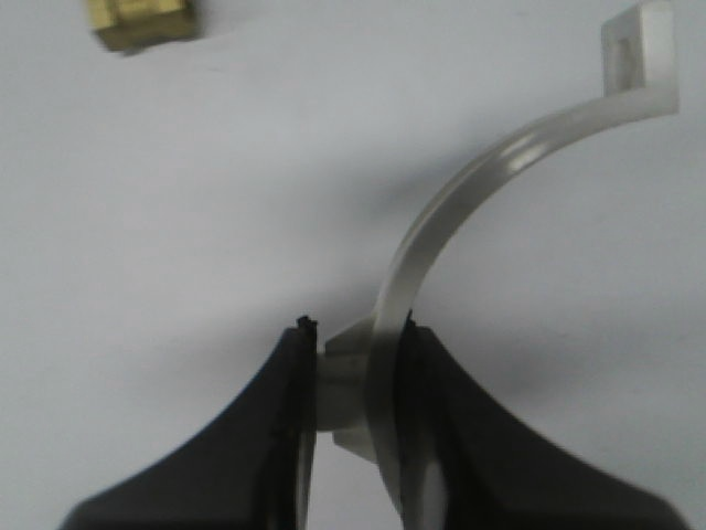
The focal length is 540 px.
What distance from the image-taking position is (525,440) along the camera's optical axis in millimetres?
76

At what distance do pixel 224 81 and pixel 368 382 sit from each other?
0.146 metres

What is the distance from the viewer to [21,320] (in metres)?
0.219

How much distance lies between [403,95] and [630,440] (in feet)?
0.544

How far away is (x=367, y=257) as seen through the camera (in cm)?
21.8

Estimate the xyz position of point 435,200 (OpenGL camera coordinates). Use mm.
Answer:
(19, 9, -127)

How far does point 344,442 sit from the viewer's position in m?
0.131

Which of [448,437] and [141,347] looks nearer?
[448,437]

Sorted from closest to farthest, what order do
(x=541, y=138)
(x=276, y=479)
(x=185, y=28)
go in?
(x=276, y=479) → (x=541, y=138) → (x=185, y=28)

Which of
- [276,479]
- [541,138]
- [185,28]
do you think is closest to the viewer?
[276,479]

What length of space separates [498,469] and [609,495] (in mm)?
12

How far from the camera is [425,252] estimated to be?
4.71 inches

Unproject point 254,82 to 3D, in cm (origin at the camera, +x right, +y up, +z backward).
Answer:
(-4.0, 6.3, -21.8)

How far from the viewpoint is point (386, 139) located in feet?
0.714

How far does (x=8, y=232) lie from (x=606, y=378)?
0.808 feet

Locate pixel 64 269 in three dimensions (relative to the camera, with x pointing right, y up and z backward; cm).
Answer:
(-11.6, -1.2, -21.9)

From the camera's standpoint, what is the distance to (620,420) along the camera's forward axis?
219mm

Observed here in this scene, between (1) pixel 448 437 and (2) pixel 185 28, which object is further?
(2) pixel 185 28

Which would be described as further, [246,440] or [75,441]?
[75,441]

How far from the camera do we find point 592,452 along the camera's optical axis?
219 mm

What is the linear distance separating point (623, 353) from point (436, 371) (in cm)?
15.3

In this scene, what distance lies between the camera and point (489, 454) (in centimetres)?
7.1

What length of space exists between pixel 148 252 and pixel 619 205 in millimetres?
189
